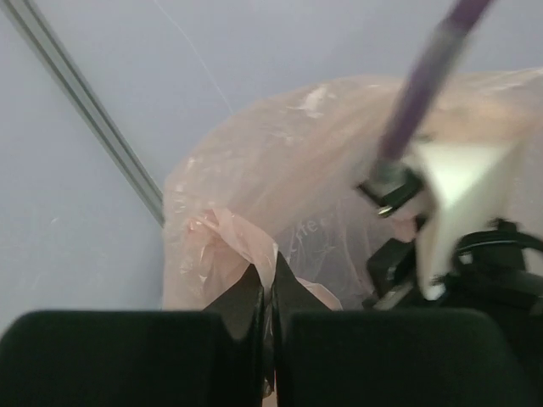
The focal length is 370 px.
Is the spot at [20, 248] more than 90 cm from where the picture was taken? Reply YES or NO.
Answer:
NO
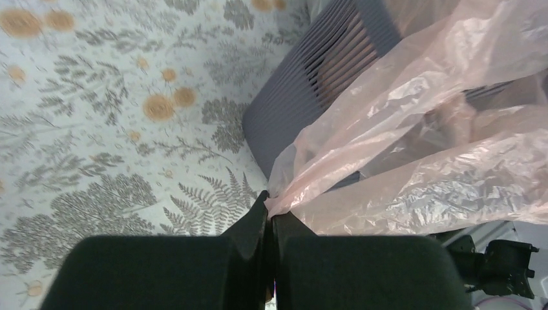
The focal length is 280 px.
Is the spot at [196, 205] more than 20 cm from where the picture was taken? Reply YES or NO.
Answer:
YES
